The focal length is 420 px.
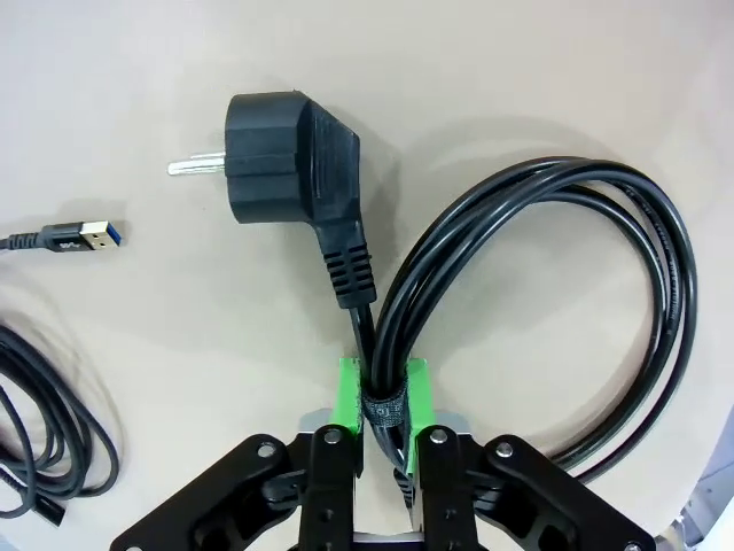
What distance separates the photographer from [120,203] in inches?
5.06

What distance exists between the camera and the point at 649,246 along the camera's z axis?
0.451ft

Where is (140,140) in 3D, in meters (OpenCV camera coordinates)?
(-0.079, -0.050, 0.121)

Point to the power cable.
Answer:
(671, 246)

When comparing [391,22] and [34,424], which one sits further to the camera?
[34,424]

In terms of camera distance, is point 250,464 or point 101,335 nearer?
point 250,464

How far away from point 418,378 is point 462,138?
0.259ft

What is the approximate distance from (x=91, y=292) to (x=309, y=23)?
12.9cm

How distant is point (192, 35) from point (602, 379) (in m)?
0.214

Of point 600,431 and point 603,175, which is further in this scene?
point 600,431

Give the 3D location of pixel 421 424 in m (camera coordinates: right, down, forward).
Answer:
(0.014, 0.038, 0.110)

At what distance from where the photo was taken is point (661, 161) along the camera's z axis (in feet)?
0.422

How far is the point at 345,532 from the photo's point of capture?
0.237ft

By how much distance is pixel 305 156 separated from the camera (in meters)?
0.098

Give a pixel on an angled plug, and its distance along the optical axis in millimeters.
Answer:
(293, 150), 96 millimeters

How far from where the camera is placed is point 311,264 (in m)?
0.140

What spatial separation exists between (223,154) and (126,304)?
7.2 cm

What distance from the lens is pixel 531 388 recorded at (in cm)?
16.3

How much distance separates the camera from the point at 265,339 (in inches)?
5.90
